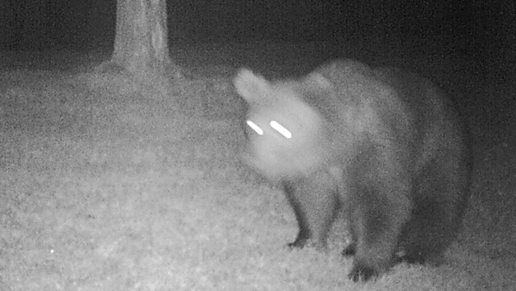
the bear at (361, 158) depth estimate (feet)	12.5
